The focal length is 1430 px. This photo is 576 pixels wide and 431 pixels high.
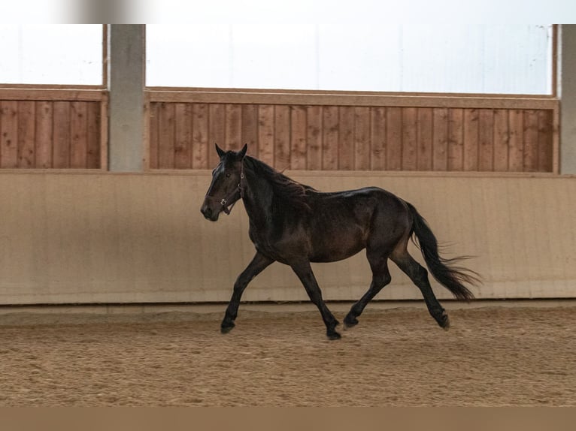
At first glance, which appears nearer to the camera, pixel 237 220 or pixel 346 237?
pixel 346 237

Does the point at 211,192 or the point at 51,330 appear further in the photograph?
the point at 51,330

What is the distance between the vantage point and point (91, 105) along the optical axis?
1698 cm

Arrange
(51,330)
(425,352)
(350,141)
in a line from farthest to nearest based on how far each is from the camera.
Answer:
(350,141)
(51,330)
(425,352)

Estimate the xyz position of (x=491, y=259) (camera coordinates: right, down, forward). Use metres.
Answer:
(2.42, 0.52, 17.06)

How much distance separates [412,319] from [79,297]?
11.9 feet

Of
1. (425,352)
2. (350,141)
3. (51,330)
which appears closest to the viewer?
(425,352)

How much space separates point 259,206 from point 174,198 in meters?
3.69

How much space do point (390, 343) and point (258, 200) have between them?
1.74 meters

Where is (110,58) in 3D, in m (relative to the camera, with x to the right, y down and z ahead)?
(-2.06, -1.83, 16.70)

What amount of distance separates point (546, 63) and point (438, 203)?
8.94 ft

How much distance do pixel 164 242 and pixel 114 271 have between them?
2.23 feet

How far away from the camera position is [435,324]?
588 inches

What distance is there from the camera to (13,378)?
9.80 m

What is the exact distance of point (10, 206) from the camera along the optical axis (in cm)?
1572

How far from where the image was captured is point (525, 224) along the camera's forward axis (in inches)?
684

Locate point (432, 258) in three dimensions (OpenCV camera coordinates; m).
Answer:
(1.34, 0.40, 13.32)

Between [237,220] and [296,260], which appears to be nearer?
[296,260]

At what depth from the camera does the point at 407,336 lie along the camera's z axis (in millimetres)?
13461

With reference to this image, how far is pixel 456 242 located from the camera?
1703 centimetres

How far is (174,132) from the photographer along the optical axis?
680 inches

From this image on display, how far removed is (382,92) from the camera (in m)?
18.1

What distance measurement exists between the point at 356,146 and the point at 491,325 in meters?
3.92
